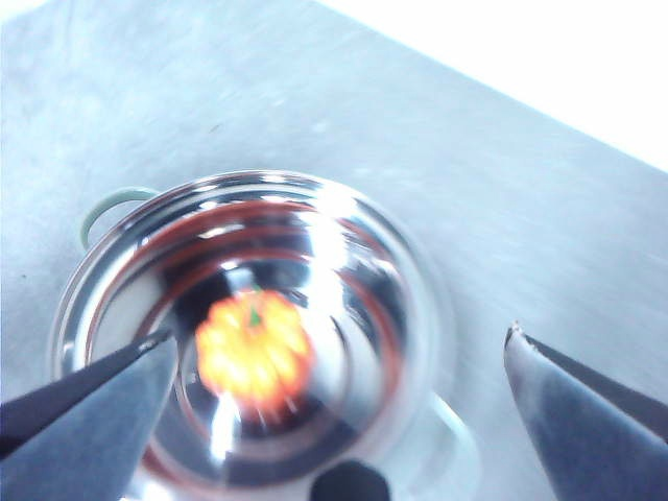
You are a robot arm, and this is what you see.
So the gripper opens to 20cm. Is the orange pumpkin narrow enough for it? yes
Toward the orange pumpkin at <255, 350>, how far does the pot at <350, 262> need to go in each camera direction: left/right, up/down, forward/back? 6.3cm to the left / 5.6cm down / 4.9cm back
